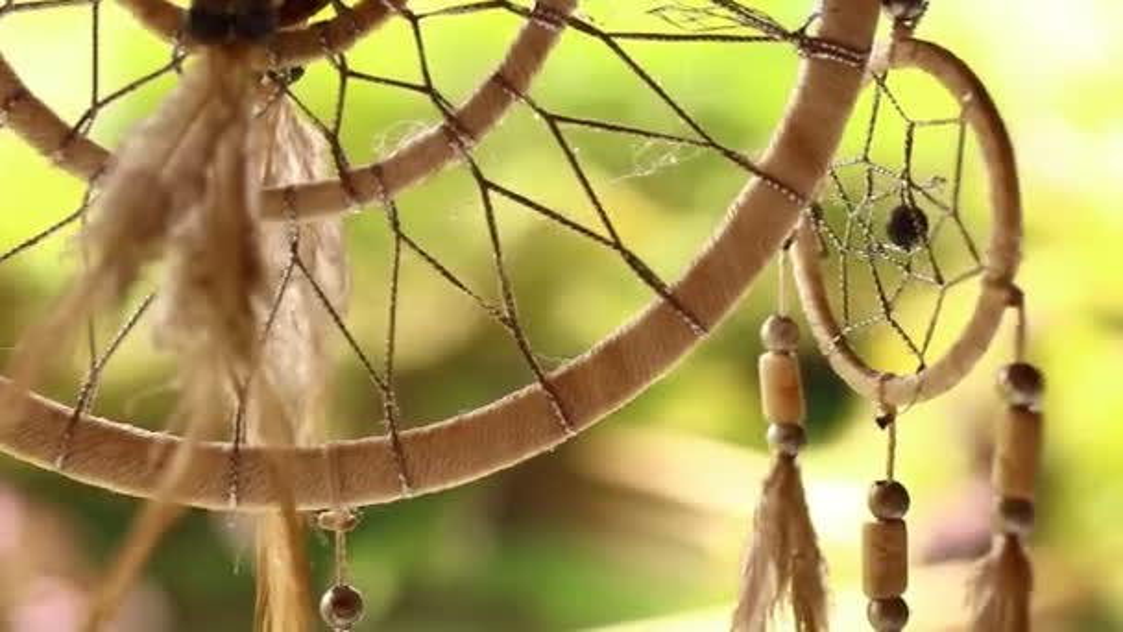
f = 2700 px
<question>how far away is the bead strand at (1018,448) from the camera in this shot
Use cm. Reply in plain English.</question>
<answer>It's roughly 45.6 centimetres from the lens.</answer>
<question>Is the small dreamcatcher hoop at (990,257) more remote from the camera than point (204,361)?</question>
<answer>yes</answer>
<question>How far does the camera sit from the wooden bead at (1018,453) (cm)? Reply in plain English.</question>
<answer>Looks like 45.6 centimetres.</answer>
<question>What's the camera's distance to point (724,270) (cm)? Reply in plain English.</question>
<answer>Close to 41.9 centimetres.</answer>
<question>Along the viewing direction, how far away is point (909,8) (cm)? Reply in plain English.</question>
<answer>45.5 centimetres.</answer>
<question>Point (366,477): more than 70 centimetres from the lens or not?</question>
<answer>no</answer>
